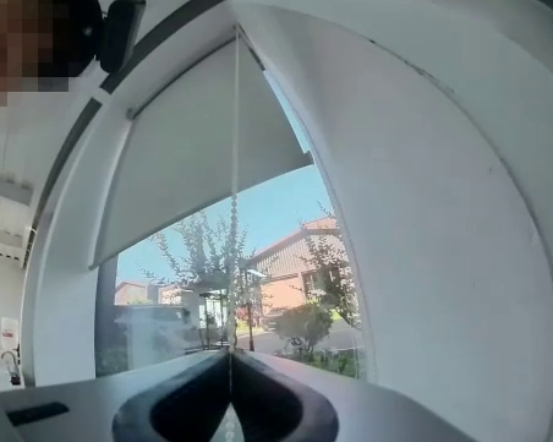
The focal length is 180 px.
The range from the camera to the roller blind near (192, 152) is 44.7 cm.
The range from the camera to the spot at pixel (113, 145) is 73.2 cm.
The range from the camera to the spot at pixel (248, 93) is 45.4 cm.
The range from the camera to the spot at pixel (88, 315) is 38.1 cm.
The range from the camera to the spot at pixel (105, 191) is 62.7 cm.
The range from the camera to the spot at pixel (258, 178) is 33.0 cm.
